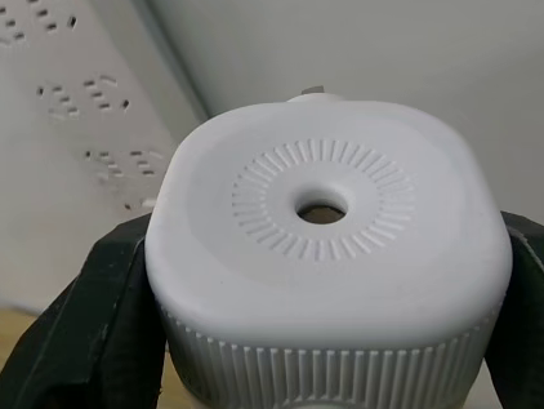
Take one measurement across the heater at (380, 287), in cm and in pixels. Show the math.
Physical size: about 4.9 cm
Endpoints: (151, 287), (507, 287)
Apparent size = 507 - 151 = 356 px
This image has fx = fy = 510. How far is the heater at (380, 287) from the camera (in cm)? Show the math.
Depth = focal length * physical size / apparent size = 510 * 4.9 / 356 = 7.0 cm
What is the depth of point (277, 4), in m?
0.231
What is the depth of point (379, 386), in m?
0.068
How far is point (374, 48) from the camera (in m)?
0.227
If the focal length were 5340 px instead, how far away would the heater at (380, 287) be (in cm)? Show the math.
Depth = focal length * physical size / apparent size = 5340 * 4.9 / 356 = 73.5 cm
